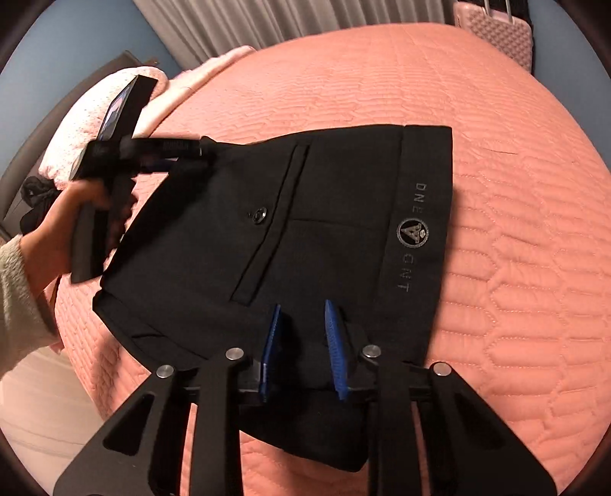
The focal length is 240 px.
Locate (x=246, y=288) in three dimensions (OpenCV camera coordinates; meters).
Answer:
(-0.042, 0.026, 0.160)

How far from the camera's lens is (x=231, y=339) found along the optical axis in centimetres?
14.3

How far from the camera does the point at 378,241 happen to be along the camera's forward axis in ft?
0.47

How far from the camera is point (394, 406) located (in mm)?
53

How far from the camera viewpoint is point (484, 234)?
5.58 inches

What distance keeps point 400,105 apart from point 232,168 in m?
0.22

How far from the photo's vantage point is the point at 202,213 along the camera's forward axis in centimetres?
20.9

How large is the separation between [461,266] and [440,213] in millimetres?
44

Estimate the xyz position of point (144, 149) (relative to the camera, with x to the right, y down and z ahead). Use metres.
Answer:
(-0.148, -0.092, 0.164)

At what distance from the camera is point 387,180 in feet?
0.50

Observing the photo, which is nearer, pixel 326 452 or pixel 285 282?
pixel 326 452

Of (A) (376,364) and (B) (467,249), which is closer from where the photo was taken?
(A) (376,364)

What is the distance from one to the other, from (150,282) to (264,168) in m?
0.15

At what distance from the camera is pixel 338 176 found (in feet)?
0.55

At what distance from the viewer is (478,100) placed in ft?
0.72

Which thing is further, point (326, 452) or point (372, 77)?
point (372, 77)

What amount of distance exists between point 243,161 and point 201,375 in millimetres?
200

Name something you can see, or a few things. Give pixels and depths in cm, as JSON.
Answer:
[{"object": "pants", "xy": [306, 229], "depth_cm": 16.4}]
